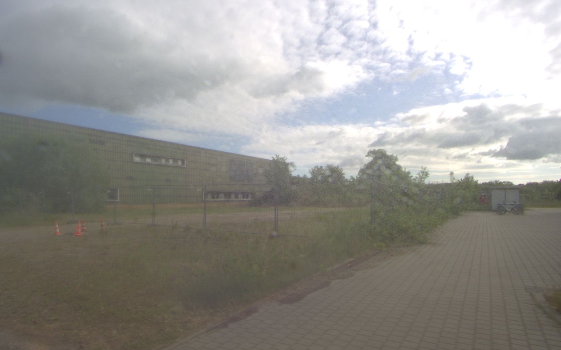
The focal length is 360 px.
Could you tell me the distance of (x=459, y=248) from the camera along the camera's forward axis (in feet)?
34.2

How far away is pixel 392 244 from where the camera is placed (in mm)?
10706

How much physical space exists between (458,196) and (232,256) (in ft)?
90.1

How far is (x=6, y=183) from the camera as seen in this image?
26072 millimetres

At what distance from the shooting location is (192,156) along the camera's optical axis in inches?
2459

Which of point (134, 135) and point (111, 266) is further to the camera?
point (134, 135)

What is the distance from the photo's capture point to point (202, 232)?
12.7 m

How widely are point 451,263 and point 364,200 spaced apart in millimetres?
52536

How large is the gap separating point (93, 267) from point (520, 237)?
1353cm

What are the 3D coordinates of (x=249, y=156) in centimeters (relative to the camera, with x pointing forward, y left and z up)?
(7842, 675, 388)

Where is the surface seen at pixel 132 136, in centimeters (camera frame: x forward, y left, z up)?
(5170, 2173, 543)

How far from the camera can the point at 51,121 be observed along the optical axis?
41.6 m

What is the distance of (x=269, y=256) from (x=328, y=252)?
1.37 metres

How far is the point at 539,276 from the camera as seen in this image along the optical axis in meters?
6.74

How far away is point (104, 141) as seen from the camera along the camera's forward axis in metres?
47.7

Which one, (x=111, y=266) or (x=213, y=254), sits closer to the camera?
(x=111, y=266)

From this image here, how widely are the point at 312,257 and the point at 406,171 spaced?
2898 inches

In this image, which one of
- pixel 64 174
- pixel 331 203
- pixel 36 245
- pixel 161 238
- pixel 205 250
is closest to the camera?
pixel 205 250

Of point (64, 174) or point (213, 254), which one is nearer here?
point (213, 254)

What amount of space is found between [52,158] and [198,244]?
22.4 m

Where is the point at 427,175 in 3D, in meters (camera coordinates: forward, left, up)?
(14.71, -5.90, -0.04)

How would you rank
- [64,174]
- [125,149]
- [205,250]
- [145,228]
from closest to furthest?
[205,250], [145,228], [64,174], [125,149]

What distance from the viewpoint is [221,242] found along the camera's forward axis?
419 inches
